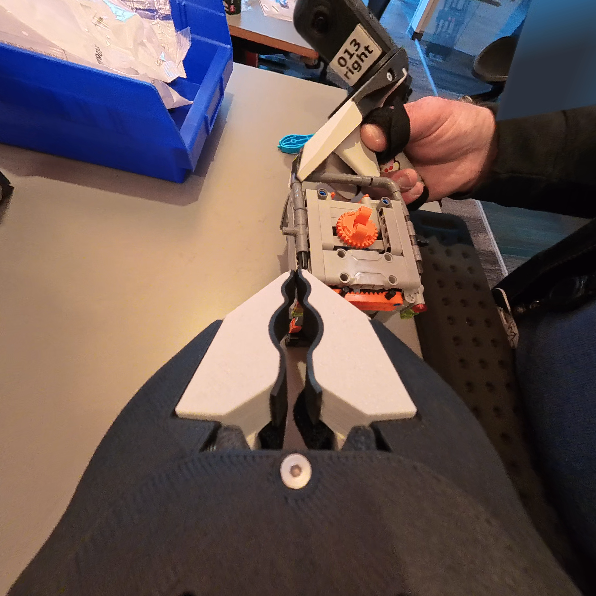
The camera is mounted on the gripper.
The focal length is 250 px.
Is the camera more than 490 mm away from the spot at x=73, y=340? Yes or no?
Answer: no
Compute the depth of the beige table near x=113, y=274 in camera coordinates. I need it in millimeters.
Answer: Maybe 226 mm.
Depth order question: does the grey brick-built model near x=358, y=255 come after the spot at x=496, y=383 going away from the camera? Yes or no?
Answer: no
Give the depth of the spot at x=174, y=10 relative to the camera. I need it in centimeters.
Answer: Looks like 28.9 cm.
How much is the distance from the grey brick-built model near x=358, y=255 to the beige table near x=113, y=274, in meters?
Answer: Around 0.216 m, point to point.
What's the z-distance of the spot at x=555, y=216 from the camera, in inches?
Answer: Estimated at 86.2 in.
